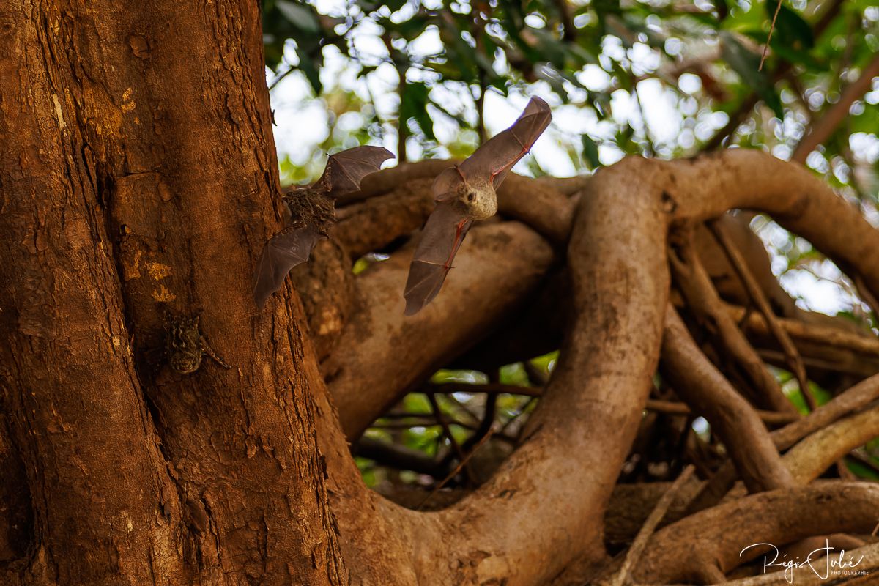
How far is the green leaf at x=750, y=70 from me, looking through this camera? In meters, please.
Looks like 1.394 m.

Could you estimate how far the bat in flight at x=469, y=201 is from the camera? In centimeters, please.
88.0 cm from the camera.

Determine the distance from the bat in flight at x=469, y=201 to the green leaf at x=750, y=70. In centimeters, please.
63.2 cm

